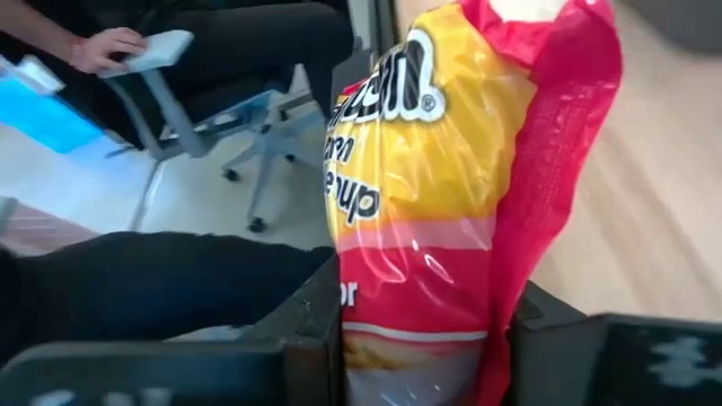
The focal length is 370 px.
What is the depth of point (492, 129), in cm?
6.3
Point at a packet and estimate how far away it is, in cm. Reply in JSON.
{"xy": [463, 131], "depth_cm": 6.3}
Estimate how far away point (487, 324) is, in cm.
7.0
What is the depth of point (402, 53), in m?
0.070
